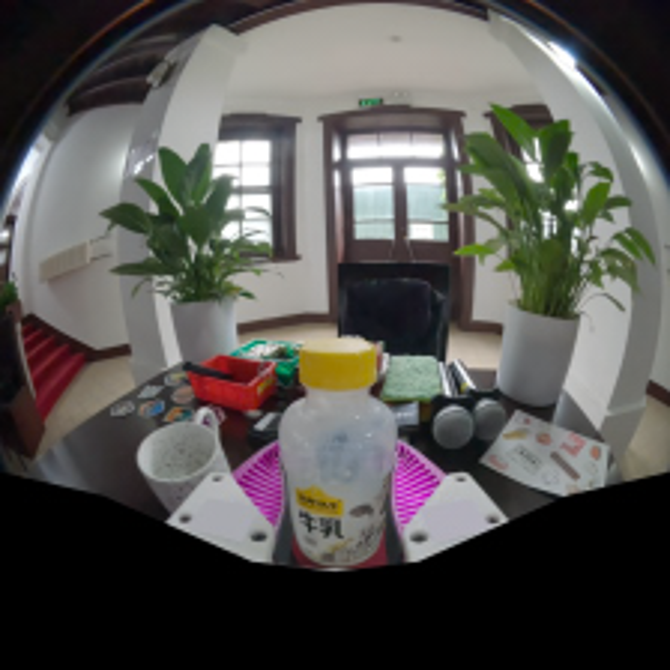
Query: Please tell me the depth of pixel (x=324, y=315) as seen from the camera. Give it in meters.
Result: approximately 3.564 m
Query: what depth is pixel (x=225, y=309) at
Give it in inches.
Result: approximately 20.7 in
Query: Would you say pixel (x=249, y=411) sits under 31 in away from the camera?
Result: yep
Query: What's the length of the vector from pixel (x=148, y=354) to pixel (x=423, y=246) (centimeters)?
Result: approximately 325.3 cm
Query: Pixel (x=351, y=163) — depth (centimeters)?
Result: approximately 305.7 cm
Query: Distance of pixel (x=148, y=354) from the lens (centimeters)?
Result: approximately 116.8 cm
